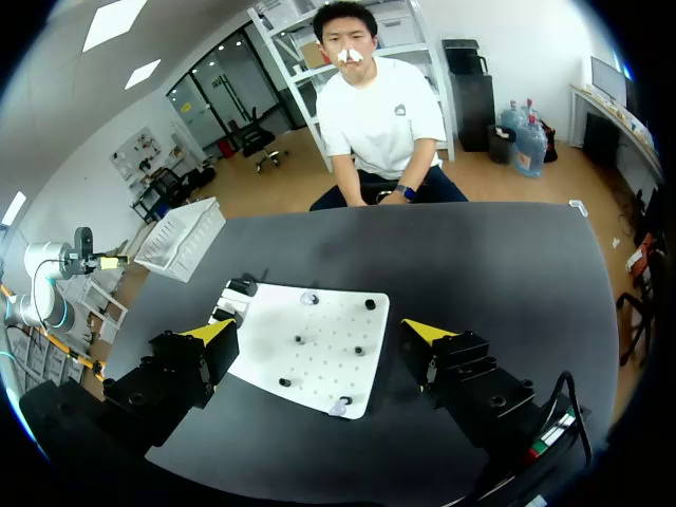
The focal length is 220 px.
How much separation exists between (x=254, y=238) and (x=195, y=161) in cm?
481.7

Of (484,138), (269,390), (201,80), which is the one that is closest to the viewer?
(269,390)

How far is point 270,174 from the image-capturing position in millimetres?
2687

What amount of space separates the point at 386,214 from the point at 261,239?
262 mm

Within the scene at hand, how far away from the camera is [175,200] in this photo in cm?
282.4

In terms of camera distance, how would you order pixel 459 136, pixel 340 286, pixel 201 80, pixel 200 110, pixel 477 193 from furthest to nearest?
pixel 200 110 → pixel 201 80 → pixel 459 136 → pixel 477 193 → pixel 340 286

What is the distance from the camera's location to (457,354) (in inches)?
2.57

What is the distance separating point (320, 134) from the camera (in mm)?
1918

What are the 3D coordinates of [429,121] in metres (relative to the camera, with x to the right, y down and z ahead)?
(0.353, -0.425, 0.619)

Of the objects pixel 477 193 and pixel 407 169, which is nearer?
pixel 407 169

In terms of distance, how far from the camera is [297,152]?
288.0 centimetres

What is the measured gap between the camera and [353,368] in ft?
0.740

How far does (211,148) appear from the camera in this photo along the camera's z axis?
418.8cm

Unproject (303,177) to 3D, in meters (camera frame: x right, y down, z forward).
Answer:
(-0.235, -0.727, 2.296)

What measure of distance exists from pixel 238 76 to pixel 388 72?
385.5 centimetres

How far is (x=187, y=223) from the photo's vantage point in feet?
2.263

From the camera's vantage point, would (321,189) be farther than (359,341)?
Yes

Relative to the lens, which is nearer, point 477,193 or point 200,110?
point 477,193

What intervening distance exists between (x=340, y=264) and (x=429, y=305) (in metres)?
0.148

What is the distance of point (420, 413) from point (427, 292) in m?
0.150

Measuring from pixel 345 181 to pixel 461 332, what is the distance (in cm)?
65.5

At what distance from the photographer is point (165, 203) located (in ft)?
8.981

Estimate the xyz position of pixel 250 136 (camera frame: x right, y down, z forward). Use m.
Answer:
(-0.982, -1.438, 2.567)
